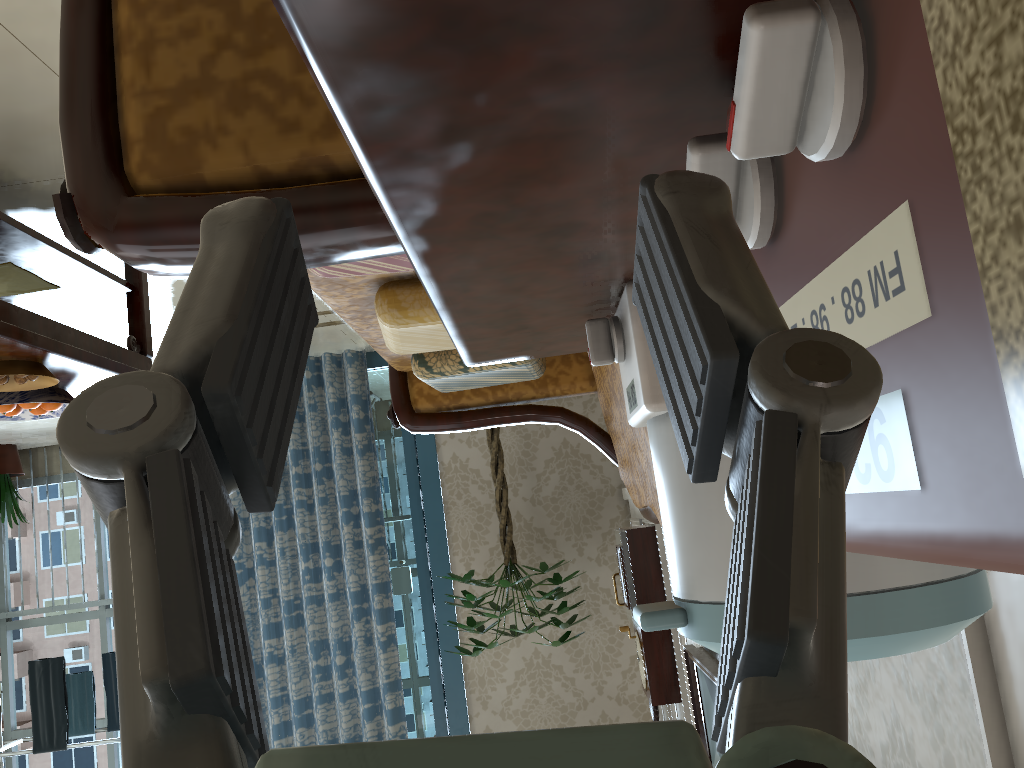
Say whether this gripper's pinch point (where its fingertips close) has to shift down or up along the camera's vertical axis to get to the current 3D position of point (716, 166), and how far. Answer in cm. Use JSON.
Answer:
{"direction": "up", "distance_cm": 5.1}

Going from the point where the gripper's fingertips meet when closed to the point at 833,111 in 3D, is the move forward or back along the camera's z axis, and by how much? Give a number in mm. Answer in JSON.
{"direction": "forward", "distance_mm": 53}

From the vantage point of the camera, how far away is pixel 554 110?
0.990ft

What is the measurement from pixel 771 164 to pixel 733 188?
0.016m

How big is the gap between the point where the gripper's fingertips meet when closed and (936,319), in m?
0.097

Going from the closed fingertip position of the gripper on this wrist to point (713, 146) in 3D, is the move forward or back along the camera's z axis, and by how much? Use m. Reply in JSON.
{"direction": "forward", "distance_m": 0.120}

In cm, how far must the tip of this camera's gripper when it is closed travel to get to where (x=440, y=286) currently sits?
37.4

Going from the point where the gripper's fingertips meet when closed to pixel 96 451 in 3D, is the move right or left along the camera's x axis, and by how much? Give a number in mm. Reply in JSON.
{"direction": "left", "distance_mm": 39}

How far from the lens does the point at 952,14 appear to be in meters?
0.151

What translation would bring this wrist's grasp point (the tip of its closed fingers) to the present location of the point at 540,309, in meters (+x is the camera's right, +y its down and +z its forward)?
(0.026, -0.037, 0.461)

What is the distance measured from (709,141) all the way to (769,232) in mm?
32

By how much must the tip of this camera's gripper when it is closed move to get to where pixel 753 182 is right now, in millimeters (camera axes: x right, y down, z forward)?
(76, -45, 118)

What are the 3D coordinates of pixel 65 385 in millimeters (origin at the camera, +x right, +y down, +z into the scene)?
(-1181, 4, 2314)

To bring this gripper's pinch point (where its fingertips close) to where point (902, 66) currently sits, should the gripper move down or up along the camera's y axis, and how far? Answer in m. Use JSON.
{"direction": "up", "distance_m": 0.048}

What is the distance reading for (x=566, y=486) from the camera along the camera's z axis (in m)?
4.348

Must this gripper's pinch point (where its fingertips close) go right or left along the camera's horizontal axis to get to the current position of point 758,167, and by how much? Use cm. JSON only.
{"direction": "right", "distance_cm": 7.7}

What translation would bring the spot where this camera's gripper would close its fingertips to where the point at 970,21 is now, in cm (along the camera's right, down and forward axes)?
(8.3, -4.6, 1.0)

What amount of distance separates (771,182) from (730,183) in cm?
1.5

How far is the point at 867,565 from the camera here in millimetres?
472

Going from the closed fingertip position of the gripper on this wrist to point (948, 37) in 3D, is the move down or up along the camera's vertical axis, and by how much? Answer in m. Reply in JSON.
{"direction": "up", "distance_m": 0.047}
